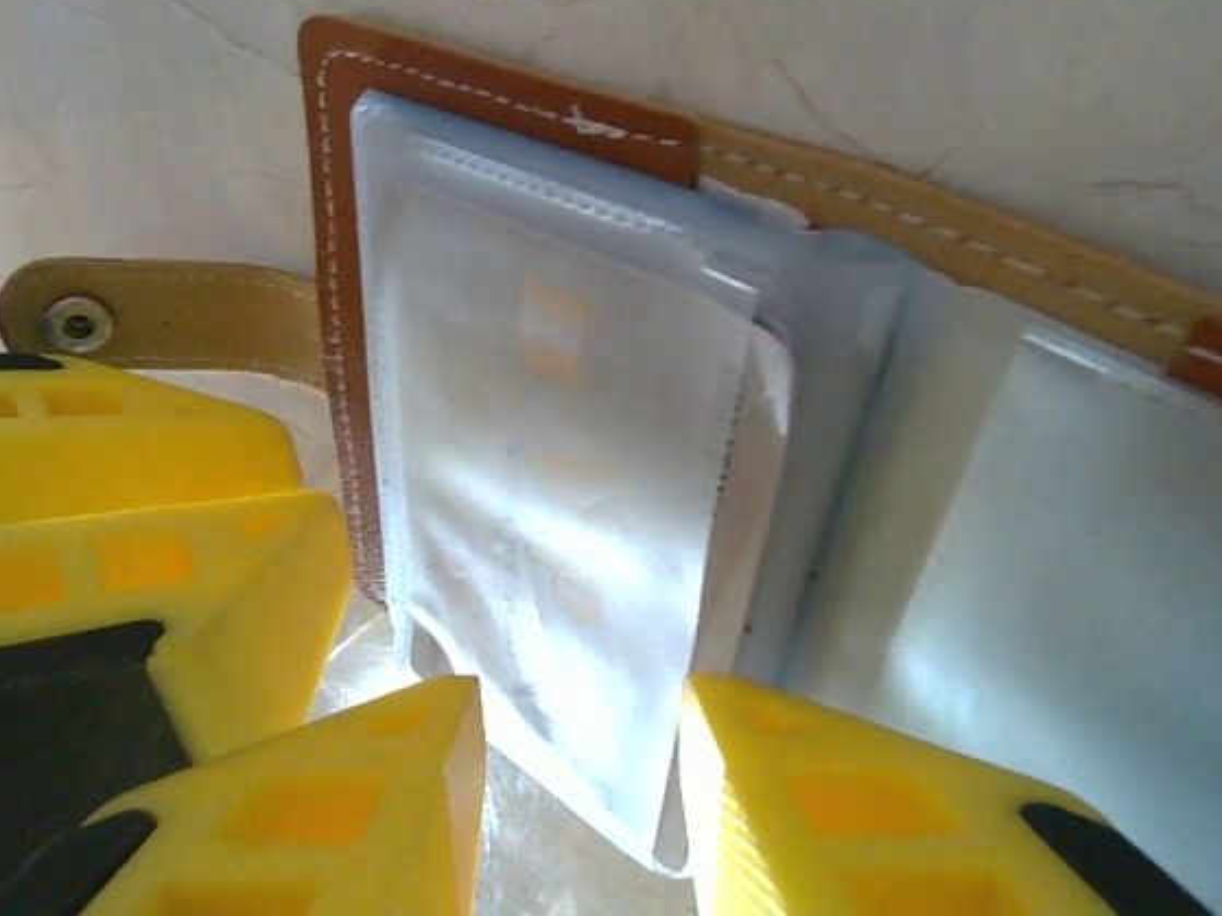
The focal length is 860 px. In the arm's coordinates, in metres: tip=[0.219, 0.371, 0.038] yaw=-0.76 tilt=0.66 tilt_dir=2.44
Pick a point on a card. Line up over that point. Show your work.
Card: pixel (556, 503)
Spot straight below the gripper: (650, 644)
Gap right in the image ≈ -0.015 m
Gap up in the image ≈ 0.014 m
Image right, in the arm's axes = (cos(yaw), sin(yaw)) = (cos(-0.76), sin(-0.76)) = (0.725, -0.689)
Image up, in the arm's axes = (-sin(yaw), cos(yaw)) = (0.689, 0.725)
Move = gap right × image right + gap up × image up = -0.015 × (0.725, -0.689) + 0.014 × (0.689, 0.725) = (-0.001, 0.020) m
New position = tip + move = (0.219, 0.371) + (-0.001, 0.020) = (0.218, 0.391) m
Distance to move = √((-0.001)² + 0.020²) = 0.02002 m
Already lined up (within 0.02 m)? 0.02002 ≥ 0.02, so no
